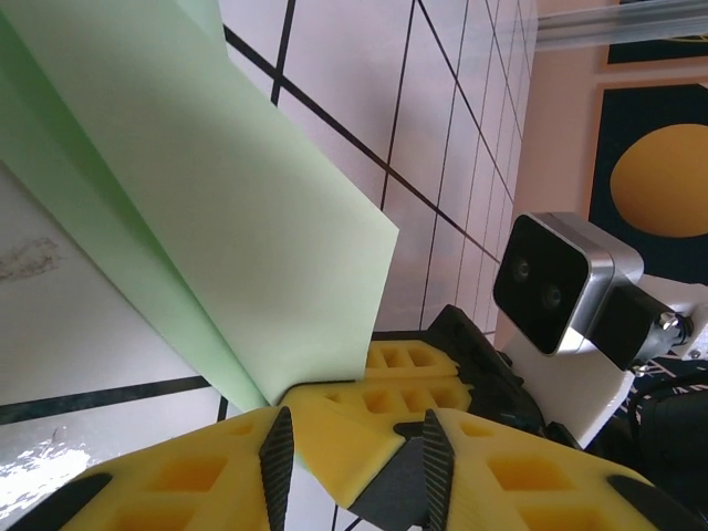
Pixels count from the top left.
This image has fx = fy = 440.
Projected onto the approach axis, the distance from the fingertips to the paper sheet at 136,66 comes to 3.6 centimeters.
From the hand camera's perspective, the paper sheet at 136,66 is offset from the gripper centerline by 7.0 centimeters up.
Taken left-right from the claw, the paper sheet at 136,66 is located 4.9 centimeters left.
